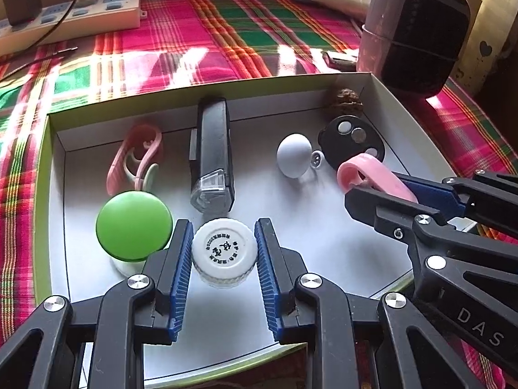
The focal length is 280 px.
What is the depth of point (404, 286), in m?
0.108
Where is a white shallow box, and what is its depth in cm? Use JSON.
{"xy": [387, 100], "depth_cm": 19.4}
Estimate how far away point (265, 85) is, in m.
0.183
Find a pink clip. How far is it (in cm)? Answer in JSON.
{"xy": [369, 176], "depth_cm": 13.0}
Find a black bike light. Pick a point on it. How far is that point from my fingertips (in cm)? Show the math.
Where the fingertips would meet: pixel (222, 228), depth ~ 13.1 cm
Black bike light: pixel (214, 155), depth ~ 14.5 cm
Ahead = object depth - fingertip depth = 14.5 - 13.1 = 1.4 cm
Right of the fingertips ~ -0.4 cm
Down from the fingertips ~ -3.5 cm
Straight-line distance = sqrt(ahead**2 + right**2 + down**2) = sqrt(1.4**2 + (-0.4)**2 + (-3.5)**2) = 3.8 cm
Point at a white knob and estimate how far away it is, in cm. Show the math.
Position in the image: (294, 155)
Edges: (290, 178), (297, 134)
Span in pixels = sqrt((297 - 290)**2 + (178 - 134)**2) = 45 px
True span ~ 2.7 cm
Distance from the camera = focal length * true span / span in pixels = 280 * 2.7 / 45 = 16.8 cm
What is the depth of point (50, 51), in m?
0.258
